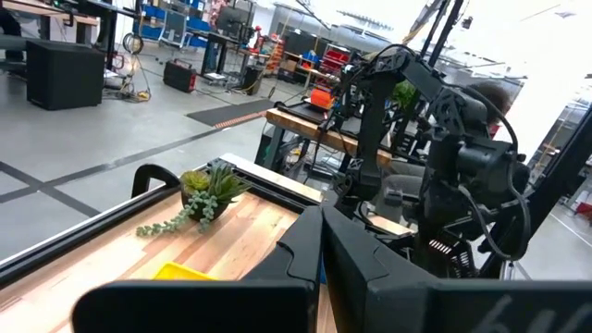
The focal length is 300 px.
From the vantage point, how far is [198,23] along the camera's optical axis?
16.180ft

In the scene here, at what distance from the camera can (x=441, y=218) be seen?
1.796ft

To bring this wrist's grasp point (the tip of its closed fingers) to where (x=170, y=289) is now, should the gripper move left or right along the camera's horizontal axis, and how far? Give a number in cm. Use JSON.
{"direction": "left", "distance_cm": 2.5}

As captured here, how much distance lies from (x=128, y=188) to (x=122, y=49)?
298.8 cm

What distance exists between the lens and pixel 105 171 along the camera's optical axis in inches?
83.48

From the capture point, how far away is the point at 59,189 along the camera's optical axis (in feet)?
5.888

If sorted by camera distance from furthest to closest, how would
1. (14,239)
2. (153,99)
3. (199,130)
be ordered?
(153,99) > (199,130) > (14,239)

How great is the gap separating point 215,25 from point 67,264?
206.20 inches

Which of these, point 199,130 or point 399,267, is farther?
point 199,130

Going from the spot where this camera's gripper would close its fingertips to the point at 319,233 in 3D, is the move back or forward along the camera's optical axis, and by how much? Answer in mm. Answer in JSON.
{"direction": "back", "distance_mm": 29}

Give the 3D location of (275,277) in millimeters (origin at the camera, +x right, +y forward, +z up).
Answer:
(-4, 59, -21)

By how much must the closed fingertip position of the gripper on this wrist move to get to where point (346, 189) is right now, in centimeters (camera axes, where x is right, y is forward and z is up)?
(10.3, 59.2, -2.9)

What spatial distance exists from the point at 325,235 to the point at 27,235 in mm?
1900

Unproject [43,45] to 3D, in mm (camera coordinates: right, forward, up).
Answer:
(-2144, 2493, 1034)

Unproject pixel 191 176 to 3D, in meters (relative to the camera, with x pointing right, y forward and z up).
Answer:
(-0.210, 0.594, -0.015)

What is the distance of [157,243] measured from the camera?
505 mm

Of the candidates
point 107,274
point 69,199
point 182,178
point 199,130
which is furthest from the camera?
point 199,130

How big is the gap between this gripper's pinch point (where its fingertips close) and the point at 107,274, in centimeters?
43.9

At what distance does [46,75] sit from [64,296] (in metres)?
3.025

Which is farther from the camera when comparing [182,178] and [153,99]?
[153,99]

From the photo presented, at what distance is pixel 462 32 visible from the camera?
410.9cm

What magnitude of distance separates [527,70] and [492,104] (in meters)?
4.482

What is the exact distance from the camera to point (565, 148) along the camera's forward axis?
578 millimetres

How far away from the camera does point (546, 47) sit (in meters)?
3.749

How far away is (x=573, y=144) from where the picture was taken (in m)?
0.569

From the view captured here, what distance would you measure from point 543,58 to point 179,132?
4526 mm
